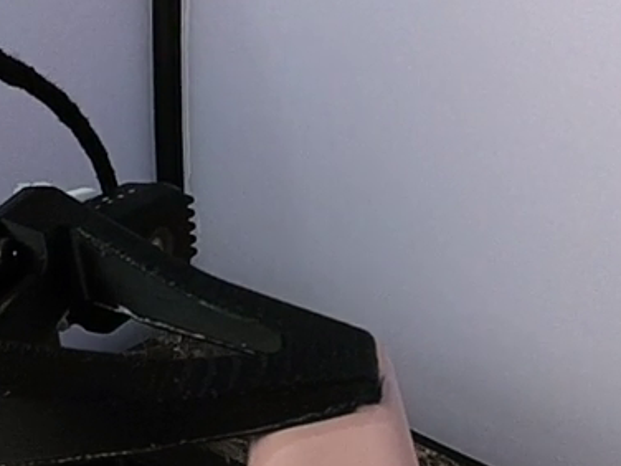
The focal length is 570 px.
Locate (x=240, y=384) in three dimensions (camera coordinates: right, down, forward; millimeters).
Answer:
(-10, 22, 79)

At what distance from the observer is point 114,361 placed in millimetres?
75

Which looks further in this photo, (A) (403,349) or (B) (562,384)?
(A) (403,349)

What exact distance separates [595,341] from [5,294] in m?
0.541

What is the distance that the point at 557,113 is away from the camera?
0.476 meters

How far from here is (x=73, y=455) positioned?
7.0cm

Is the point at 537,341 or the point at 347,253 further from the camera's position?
the point at 347,253

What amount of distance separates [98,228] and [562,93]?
0.468 m

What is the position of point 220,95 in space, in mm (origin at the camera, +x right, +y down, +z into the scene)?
(-119, -184, 735)

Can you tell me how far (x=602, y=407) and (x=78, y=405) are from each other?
57.5 centimetres

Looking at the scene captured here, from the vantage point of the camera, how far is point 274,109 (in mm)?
681

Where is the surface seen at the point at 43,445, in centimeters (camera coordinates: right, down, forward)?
(-3.6, 2.9, 6.8)

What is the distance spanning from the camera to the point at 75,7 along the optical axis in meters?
0.636

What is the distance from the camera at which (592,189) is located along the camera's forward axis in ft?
1.555

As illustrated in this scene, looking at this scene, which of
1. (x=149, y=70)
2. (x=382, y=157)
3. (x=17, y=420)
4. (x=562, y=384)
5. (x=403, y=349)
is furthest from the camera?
(x=149, y=70)

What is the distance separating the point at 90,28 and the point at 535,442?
2.419ft

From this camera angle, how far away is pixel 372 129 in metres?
0.605

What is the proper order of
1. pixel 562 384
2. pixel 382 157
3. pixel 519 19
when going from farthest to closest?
pixel 382 157 → pixel 562 384 → pixel 519 19

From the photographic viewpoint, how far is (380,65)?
57.7 cm

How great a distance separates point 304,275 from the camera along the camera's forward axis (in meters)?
0.724

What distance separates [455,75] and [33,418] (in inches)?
20.76

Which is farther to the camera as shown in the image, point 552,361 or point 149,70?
point 149,70

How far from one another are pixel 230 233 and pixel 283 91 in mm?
228
